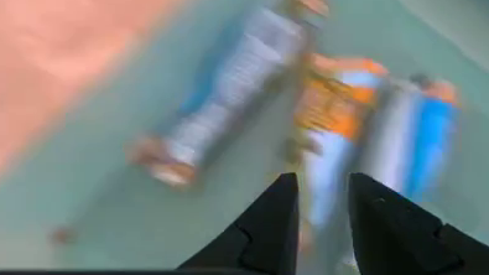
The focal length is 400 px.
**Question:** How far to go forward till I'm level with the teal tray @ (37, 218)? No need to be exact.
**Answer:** 3 inches

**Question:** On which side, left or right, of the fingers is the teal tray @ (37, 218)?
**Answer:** left

